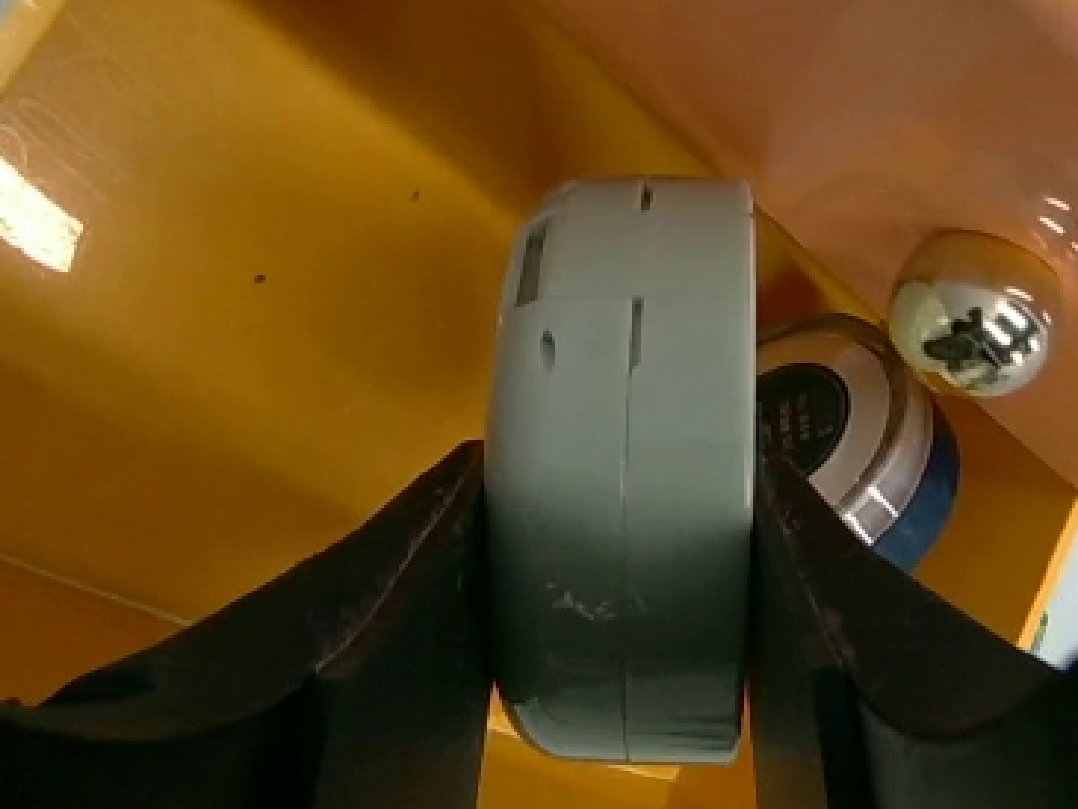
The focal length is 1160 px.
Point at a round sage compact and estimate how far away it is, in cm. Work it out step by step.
Location: (621, 385)
Edges: (620, 181), (620, 763)
Size in the image = 763 − 181 = 582 px
True size ≈ 6.7 cm
Distance = focal length × true size / size in the image = 1160 × 6.7 / 582 = 13.4 cm
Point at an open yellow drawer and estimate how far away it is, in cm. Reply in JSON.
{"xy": [178, 202], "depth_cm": 19.3}
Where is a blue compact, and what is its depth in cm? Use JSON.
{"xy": [872, 447], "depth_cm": 22.5}
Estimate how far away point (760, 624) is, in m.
0.117
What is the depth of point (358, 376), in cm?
21.9
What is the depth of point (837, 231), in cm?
16.9
